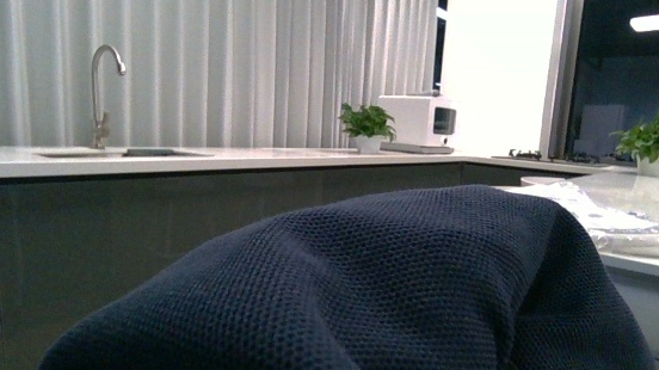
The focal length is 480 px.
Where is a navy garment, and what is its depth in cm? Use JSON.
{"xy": [361, 333], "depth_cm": 6.7}
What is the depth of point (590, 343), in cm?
9.5
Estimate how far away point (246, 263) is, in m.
0.071
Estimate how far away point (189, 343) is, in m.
0.063
